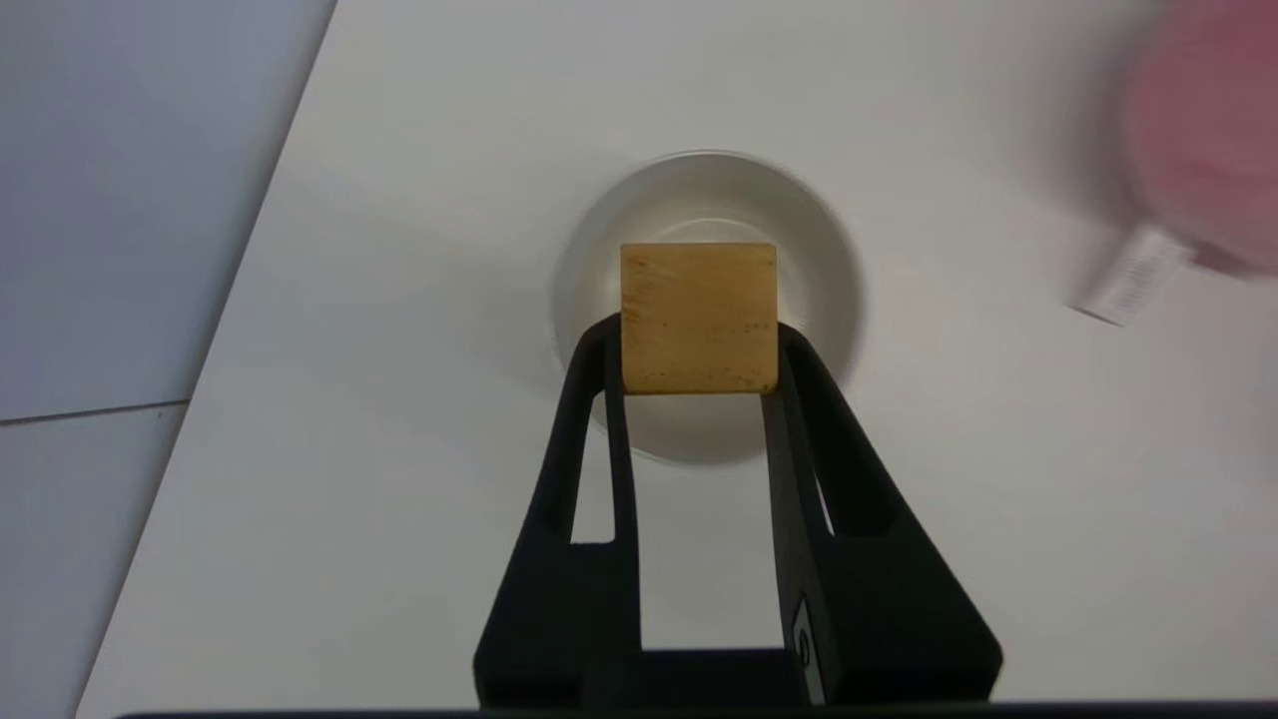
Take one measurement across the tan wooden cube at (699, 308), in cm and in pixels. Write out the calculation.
Real size: about 2.6 cm
Edge pixels: (699, 243), (699, 393)
Size in pixels = 393 - 243 = 150 px
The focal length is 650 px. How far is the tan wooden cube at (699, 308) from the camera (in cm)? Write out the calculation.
Depth = focal length * real size / size in pixels = 650 * 2.6 / 150 = 11.3 cm
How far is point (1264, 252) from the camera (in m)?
0.23
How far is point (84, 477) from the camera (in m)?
0.34
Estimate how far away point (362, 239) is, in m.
0.31
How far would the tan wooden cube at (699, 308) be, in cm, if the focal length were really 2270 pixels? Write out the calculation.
Depth = focal length * real size / size in pixels = 2270 * 2.6 / 150 = 39.3 cm
